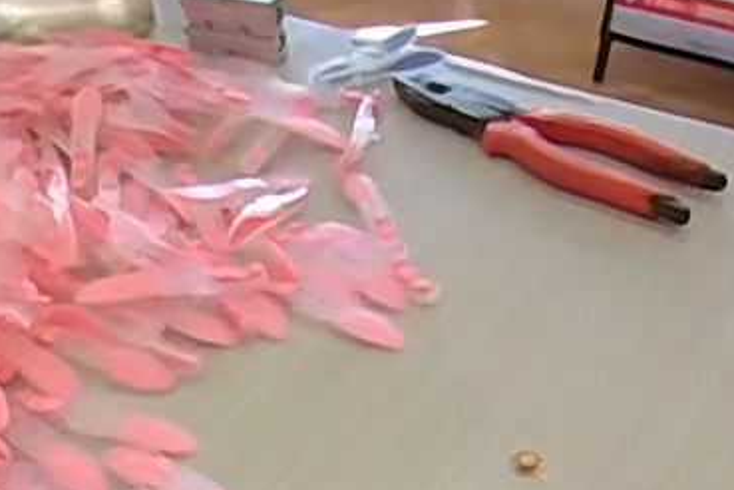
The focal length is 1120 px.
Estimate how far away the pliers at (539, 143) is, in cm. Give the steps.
Edges: (393, 80), (723, 191)
Real size across the view ≈ 17.9 cm
Size in the image = √((723 − 393)² + (191 − 80)²) = 348 px
Distance = focal length × real size ÷ size in the image = 1120 × 17.9 ÷ 348 = 57.6 cm
